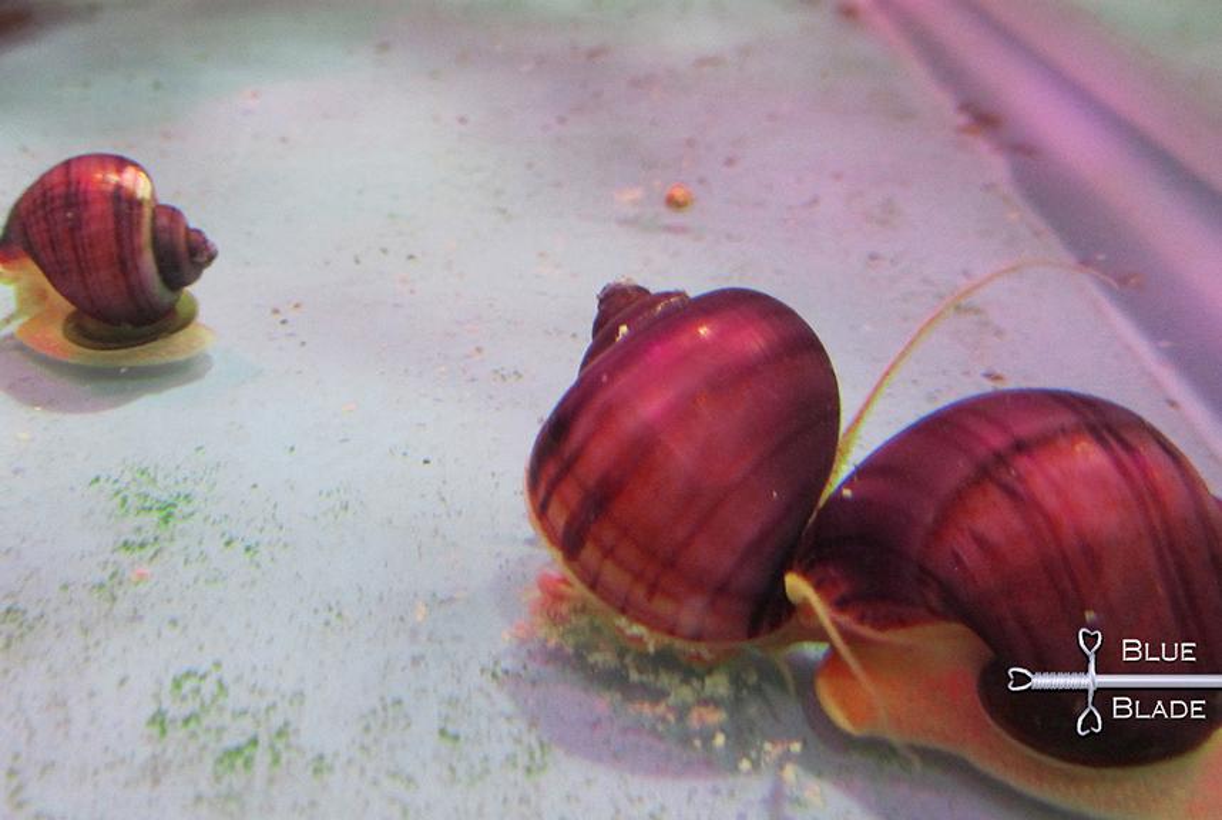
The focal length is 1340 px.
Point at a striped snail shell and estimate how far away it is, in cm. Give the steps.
Location: (687, 460)
Edge pixels: (655, 634), (721, 292)
Size in pixels = √((721 − 655)² + (634 − 292)²) = 348 px
Real size ≈ 3.5 cm
Depth = focal length × real size / size in pixels = 1340 × 3.5 / 348 = 13.5 cm
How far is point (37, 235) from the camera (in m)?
0.192
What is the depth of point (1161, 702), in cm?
12.3
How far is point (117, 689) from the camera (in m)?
0.139
